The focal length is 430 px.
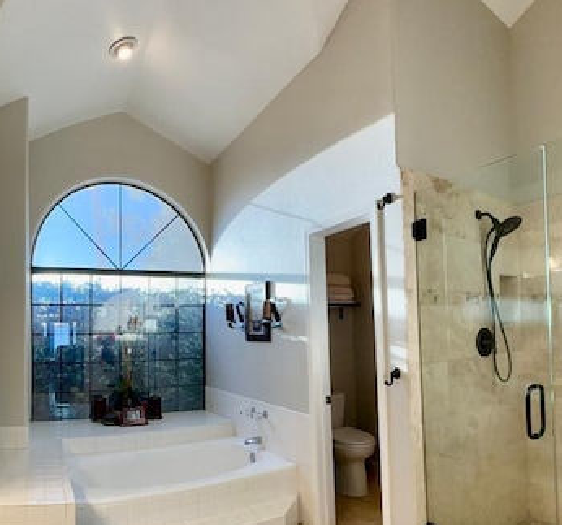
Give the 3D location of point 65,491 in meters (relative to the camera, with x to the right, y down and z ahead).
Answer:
(-1.14, 1.22, 2.05)

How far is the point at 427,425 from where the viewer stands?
2.18 metres

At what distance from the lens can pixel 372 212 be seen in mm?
2451

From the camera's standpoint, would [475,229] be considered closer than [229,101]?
Yes

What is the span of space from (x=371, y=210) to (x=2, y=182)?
8.72 feet

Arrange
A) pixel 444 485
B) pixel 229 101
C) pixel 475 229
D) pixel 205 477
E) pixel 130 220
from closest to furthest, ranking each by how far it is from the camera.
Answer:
pixel 444 485
pixel 475 229
pixel 205 477
pixel 229 101
pixel 130 220

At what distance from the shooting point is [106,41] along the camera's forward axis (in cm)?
315

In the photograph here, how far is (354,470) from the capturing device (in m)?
3.28

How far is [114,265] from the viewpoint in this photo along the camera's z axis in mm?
4395

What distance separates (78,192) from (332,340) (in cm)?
290

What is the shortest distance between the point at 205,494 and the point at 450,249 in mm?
2102

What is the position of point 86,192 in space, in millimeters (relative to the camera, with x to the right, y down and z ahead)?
(-1911, -618, 4350)

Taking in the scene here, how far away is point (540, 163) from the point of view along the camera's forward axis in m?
2.65

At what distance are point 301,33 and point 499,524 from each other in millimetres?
3295

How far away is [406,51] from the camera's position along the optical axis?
2516 millimetres

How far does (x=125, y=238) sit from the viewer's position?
4485 millimetres

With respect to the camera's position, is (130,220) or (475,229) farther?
(130,220)

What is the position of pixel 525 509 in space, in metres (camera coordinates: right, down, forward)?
(1.61, 1.64, 2.60)

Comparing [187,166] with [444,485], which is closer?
[444,485]

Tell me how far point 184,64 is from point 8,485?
10.2ft

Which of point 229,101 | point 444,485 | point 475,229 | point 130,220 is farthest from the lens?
point 130,220

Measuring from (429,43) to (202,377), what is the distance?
3503 millimetres

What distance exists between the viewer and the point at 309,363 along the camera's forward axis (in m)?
2.86
